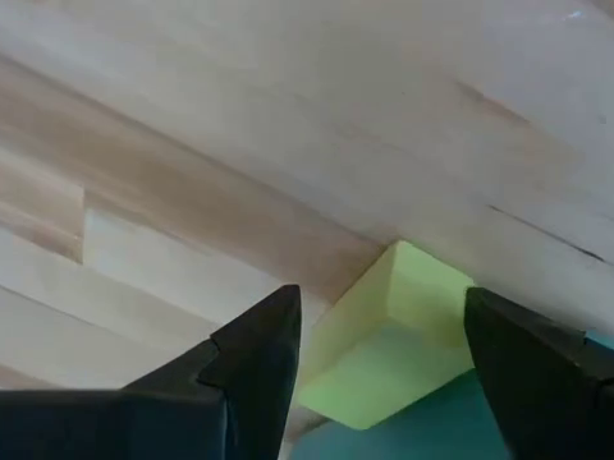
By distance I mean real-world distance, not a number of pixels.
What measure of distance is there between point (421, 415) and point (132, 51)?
130 mm

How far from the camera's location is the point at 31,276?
0.620 feet

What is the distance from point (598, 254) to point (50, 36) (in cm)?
15.2

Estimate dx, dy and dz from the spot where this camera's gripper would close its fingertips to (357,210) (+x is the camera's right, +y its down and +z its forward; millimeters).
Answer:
(-6, -25, 10)

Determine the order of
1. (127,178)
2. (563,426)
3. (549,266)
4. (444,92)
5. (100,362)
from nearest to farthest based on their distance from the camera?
(563,426) → (444,92) → (549,266) → (127,178) → (100,362)

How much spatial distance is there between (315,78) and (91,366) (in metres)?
0.215

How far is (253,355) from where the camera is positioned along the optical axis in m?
0.072

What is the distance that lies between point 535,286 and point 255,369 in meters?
0.090

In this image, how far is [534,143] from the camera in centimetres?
9.1

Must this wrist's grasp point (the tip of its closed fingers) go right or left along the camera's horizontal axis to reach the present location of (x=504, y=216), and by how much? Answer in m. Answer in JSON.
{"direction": "right", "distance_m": 0.032}

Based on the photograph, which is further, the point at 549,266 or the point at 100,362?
the point at 100,362

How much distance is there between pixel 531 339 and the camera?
0.070 metres

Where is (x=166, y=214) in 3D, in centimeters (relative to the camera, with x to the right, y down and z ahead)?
(-4.5, -0.5, 14.0)

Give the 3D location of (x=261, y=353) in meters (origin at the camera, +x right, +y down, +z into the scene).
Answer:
(-0.008, 0.022, 0.075)

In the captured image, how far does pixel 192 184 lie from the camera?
0.128 m

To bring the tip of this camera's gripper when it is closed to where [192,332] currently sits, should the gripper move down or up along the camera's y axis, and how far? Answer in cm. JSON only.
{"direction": "down", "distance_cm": 2.6}

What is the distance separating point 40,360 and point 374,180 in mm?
237

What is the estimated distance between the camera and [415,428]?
0.126 m

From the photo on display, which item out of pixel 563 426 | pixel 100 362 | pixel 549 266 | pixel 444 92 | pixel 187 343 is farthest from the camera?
pixel 100 362

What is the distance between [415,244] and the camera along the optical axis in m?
0.119

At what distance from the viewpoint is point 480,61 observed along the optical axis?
8.3 cm

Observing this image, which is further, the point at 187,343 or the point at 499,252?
the point at 187,343

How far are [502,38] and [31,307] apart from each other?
0.226 meters

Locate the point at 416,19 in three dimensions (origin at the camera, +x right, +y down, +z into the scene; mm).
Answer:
(22, -43, 82)

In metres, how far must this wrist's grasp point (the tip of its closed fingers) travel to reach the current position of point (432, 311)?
0.013

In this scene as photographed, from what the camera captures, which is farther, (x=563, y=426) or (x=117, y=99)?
(x=117, y=99)

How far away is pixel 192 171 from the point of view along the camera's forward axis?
125 mm
